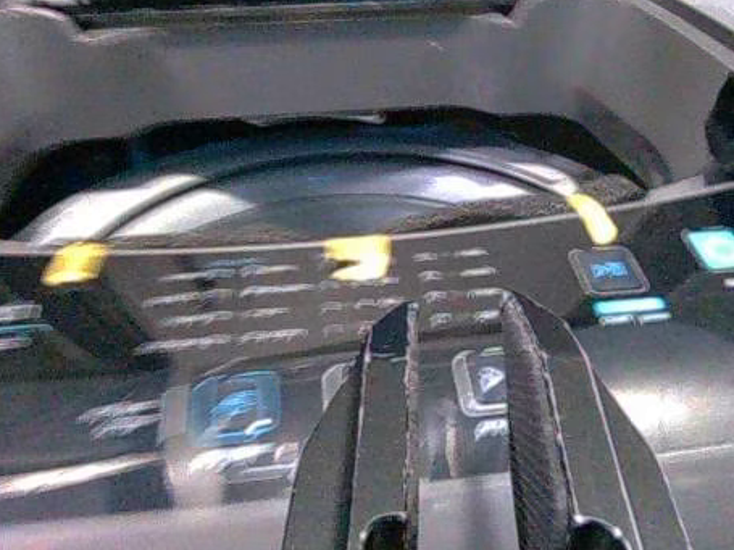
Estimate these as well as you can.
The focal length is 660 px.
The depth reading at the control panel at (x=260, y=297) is 7.5 inches.
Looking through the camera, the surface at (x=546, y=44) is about 17.3 inches away.
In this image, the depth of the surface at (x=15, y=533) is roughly 5.9 inches.
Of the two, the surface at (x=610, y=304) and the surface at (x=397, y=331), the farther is the surface at (x=610, y=304).
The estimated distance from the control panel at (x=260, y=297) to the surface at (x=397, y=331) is 3.9 inches.
